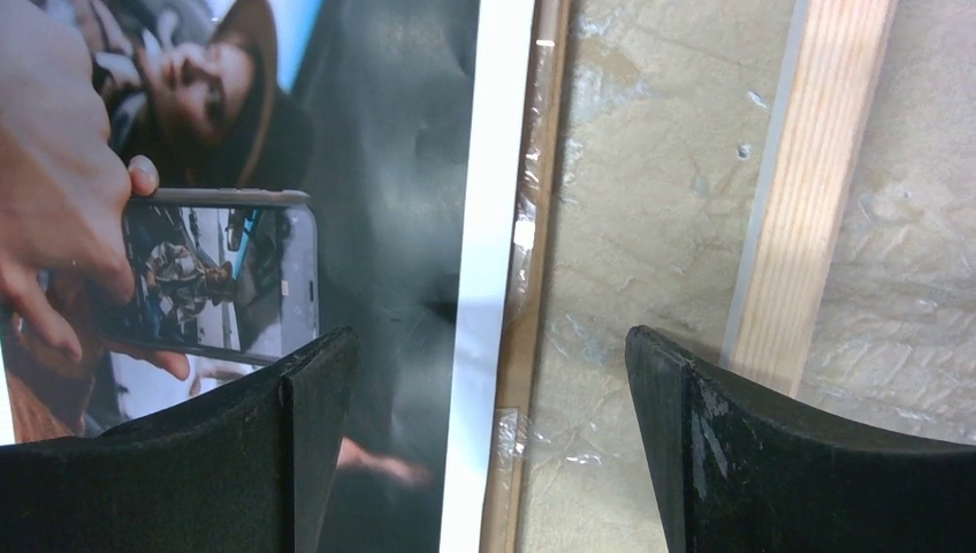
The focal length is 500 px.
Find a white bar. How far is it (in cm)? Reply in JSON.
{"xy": [513, 46], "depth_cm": 14.4}
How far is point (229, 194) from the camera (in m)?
0.191
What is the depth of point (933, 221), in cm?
12.0
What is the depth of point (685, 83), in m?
0.133
